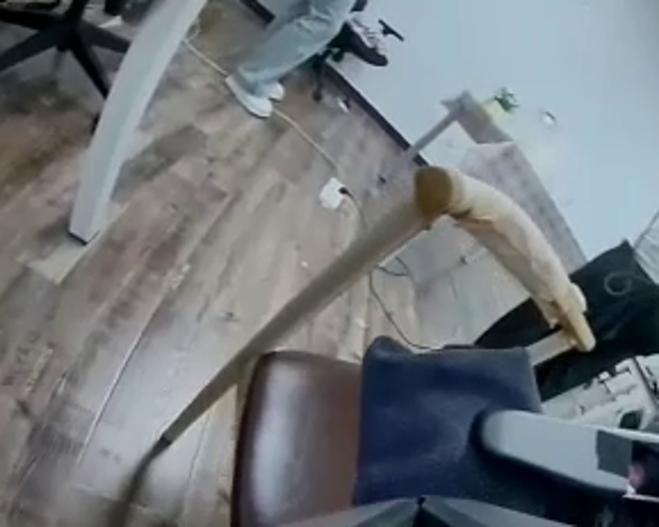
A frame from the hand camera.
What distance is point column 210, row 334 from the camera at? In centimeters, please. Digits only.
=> 81.7
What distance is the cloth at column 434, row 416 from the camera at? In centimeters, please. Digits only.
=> 15.0
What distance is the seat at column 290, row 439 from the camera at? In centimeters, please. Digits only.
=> 31.4
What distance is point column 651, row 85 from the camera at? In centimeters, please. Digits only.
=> 210.2
